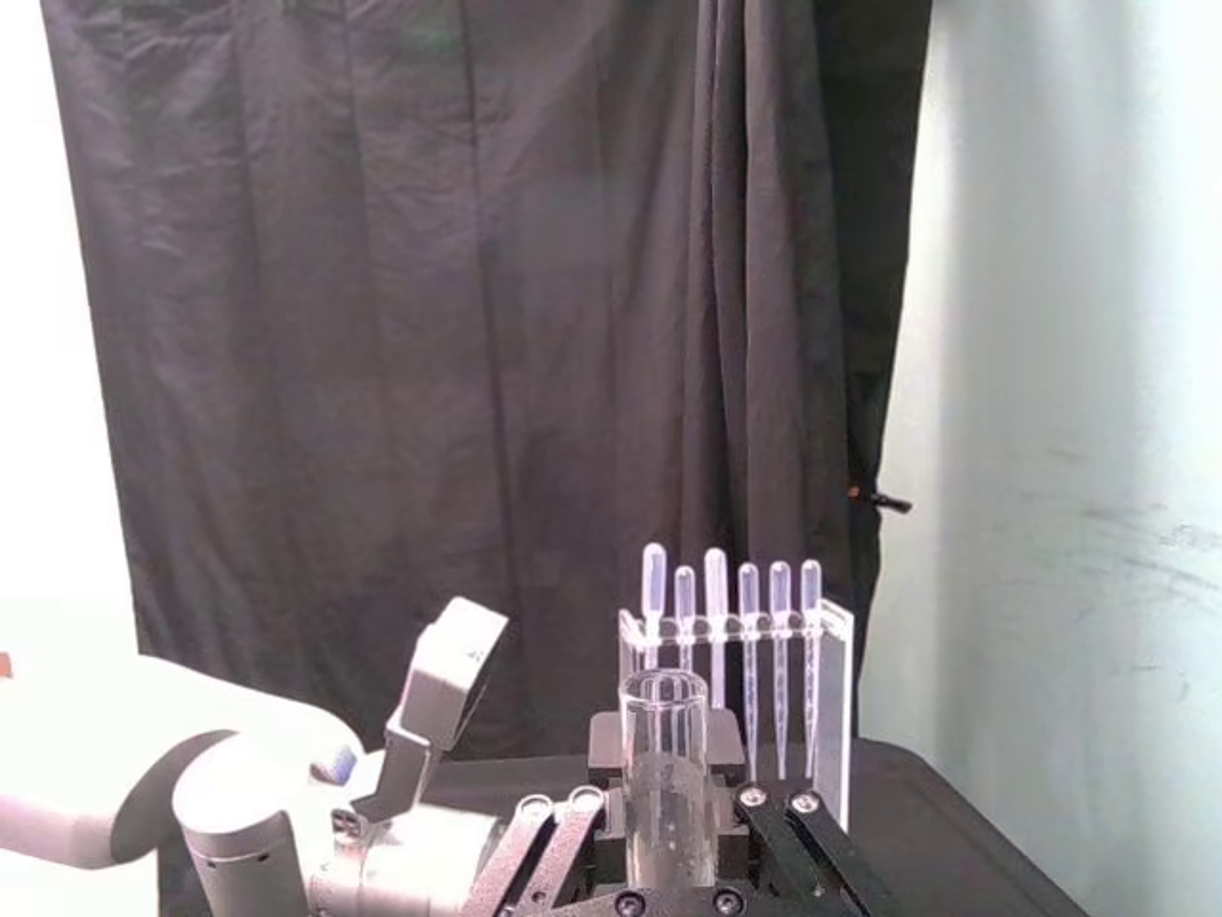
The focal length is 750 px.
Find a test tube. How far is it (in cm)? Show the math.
Location: (663, 702)
Edge pixels: (622, 780), (706, 777)
Size in pixels = √((706 - 622)² + (780 - 777)²) = 84 px
True size ≈ 1.7 cm
Distance from the camera = focal length · true size / size in pixels = 750 · 1.7 / 84 = 15.2 cm
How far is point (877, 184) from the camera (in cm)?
108.7
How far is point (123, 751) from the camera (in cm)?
37.1
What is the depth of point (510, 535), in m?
1.218
